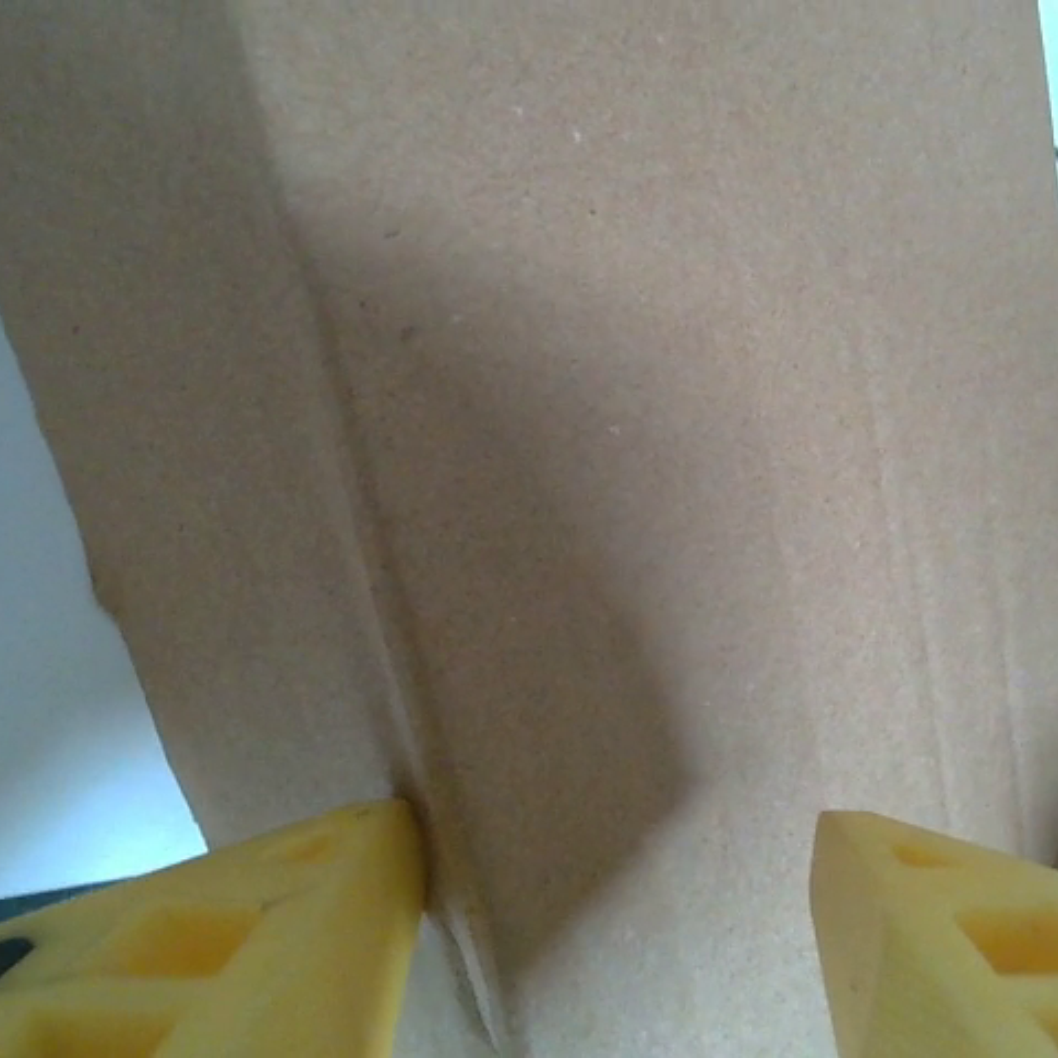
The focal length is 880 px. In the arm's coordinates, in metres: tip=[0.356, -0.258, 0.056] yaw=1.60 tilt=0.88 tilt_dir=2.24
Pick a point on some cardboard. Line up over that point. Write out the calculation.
Cardboard: pixel (556, 395)
Where the gripper would land: (601, 847)
Gap right in the picture: about -0.007 m
Gap up in the picture: about 0.049 m
Picture right, in the arm's axes = (cos(yaw), sin(yaw)) = (cos(1.60), sin(1.60)) = (-0.029, 1.000)
Picture up, in the arm's axes = (-sin(yaw), cos(yaw)) = (-1.000, -0.029)
Move = gap right * picture right + gap up * picture up = -0.007 * (-0.029, 1.000) + 0.049 * (-1.000, -0.029) = (-0.049, -0.008) m
Goal = tip + move = (0.356, -0.258) + (-0.049, -0.008) = (0.307, -0.266) m
Length of the move = sqrt((-0.049)^2 + (-0.008)^2) = 0.050 m
Lined up to begin with (within 0.02 m)? 0.050 >= 0.02, so no
